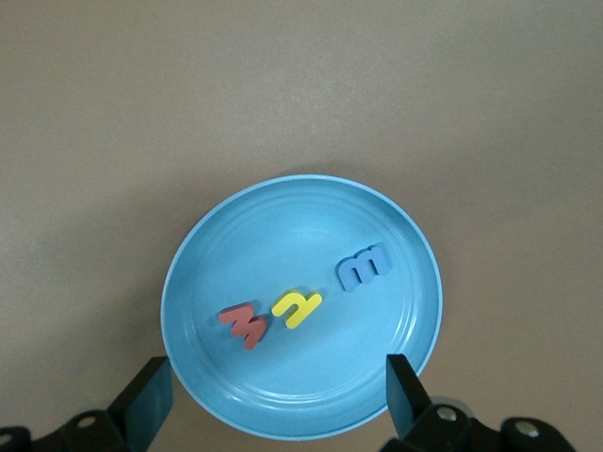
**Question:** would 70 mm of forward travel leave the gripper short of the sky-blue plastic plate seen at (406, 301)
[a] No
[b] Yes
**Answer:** [b] Yes

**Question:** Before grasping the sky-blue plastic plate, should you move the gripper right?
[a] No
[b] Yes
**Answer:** [b] Yes

